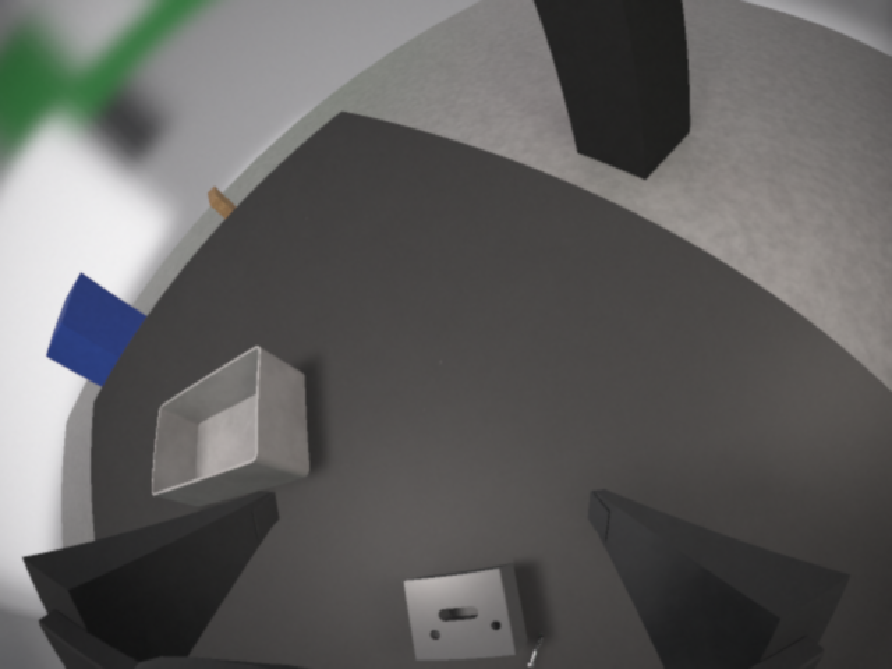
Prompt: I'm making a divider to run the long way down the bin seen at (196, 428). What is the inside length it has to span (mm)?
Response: 213 millimeters

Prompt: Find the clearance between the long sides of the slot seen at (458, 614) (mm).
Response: 9 millimeters

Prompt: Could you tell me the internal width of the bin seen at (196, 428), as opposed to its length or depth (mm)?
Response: 119 millimeters

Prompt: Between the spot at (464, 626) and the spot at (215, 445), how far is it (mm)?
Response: 387 millimeters

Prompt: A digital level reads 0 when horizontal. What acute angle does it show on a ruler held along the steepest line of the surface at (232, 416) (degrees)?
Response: 1°

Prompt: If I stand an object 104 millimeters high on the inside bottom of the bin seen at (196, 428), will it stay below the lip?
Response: No

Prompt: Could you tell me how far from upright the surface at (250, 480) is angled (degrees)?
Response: 0°

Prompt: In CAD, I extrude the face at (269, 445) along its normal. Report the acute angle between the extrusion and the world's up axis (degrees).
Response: 90°

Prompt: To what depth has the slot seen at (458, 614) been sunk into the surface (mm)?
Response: 18 millimeters

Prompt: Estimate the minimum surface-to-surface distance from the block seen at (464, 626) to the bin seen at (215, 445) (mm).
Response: 159 millimeters

